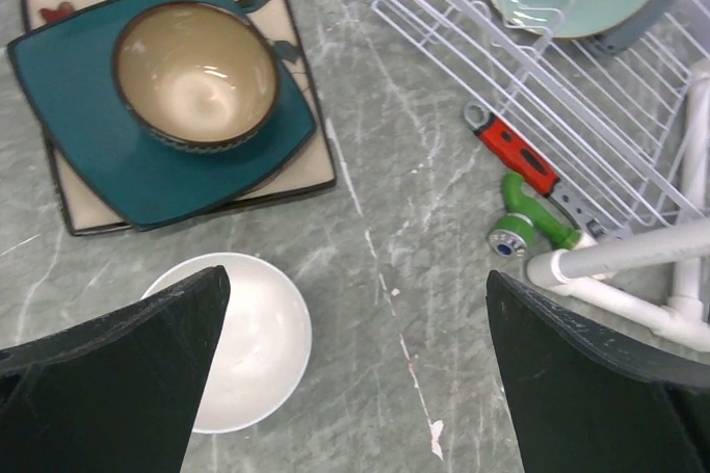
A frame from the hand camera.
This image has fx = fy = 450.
### State whether the bowl seen at 195,62 lies to the right or left of the green fitting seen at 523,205 as seen in the image.
Left.

### Looking across the image horizontally, which side of the teal square plate seen at 162,184 are the gripper fingers on?
Right.

### Moving the teal square plate seen at 162,184 toward the bowl seen at 195,62: up or down, as seen in the picture?
Up.

### To get the bowl seen at 195,62 onto the green fitting, is the required image direction down or up?
Down.

